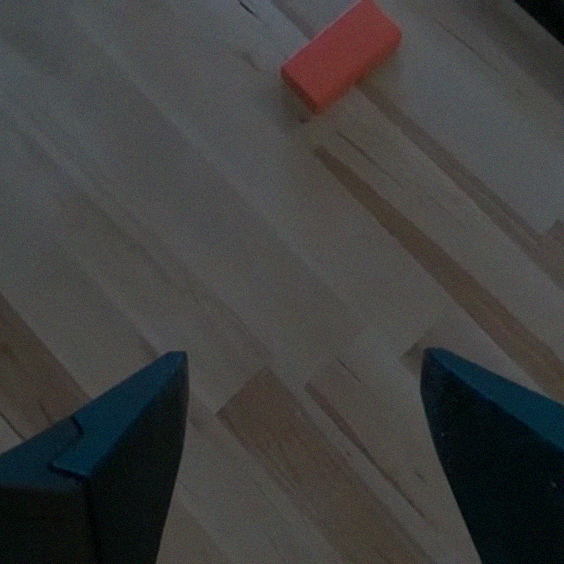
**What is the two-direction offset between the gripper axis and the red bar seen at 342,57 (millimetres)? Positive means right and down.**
(32, -73)

